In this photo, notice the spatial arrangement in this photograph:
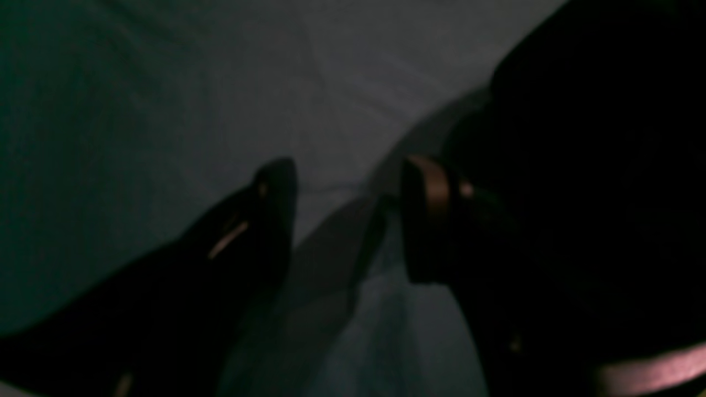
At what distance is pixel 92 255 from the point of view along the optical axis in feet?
0.332

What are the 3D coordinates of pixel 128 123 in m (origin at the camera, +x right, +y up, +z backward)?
(-0.080, 0.027, -0.102)

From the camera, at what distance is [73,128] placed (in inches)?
3.88

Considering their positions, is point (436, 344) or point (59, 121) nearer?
point (59, 121)

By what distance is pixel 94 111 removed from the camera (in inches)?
3.93

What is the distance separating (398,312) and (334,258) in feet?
0.125

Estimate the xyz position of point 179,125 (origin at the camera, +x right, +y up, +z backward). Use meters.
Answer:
(-0.064, 0.027, -0.107)

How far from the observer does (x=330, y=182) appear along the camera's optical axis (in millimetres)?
121

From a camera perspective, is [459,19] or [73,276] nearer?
[73,276]

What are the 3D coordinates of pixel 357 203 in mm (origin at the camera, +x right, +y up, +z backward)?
(-1, -1, -124)

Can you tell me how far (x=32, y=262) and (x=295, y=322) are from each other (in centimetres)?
9.0

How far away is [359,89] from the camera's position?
0.122 metres

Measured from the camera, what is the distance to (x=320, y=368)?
12.3 centimetres

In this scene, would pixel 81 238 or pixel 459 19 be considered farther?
pixel 459 19

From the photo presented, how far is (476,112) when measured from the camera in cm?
13.6

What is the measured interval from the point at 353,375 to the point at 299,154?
9.5cm

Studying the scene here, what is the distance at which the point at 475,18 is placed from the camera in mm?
135

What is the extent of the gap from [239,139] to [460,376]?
5.62 inches

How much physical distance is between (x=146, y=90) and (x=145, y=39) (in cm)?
1.8

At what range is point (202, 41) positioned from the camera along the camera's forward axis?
4.23 inches
